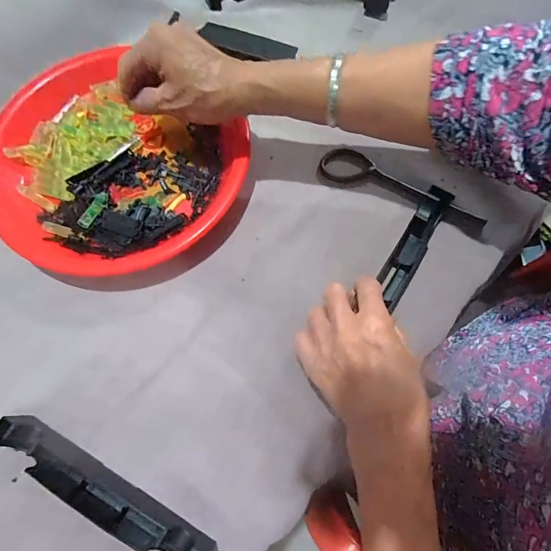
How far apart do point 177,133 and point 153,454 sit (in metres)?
0.32

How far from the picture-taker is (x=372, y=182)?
14.22 inches

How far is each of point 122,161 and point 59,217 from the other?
8.3 cm

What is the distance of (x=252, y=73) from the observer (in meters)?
0.29

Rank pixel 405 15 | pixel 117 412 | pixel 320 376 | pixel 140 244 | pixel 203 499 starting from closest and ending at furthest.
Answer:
pixel 320 376 < pixel 203 499 < pixel 117 412 < pixel 140 244 < pixel 405 15

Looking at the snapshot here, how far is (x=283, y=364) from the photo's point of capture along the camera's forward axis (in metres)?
0.29

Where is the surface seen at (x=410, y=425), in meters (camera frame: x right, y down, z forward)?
(0.089, 0.099, 0.208)

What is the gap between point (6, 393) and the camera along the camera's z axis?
33.2 cm

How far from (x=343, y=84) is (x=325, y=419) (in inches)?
10.62

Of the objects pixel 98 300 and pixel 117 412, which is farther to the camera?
pixel 98 300

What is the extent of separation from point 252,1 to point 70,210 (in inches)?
13.49

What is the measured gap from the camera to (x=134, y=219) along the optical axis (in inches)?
13.83

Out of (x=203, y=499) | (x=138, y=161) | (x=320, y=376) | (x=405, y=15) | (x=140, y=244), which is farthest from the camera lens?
(x=405, y=15)

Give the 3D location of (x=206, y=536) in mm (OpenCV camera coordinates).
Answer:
(-55, 211, 263)

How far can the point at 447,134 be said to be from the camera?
26.3 cm

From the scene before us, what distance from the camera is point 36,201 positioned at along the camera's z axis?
37.1 centimetres

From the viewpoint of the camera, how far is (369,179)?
1.187 ft

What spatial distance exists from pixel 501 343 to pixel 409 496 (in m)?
0.21

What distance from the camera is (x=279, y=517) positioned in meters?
0.26

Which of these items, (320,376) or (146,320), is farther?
(146,320)

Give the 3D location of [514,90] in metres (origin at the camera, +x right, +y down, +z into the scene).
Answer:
(0.165, -0.125, 0.231)

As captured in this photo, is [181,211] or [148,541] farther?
[181,211]

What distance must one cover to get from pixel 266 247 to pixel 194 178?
104 mm
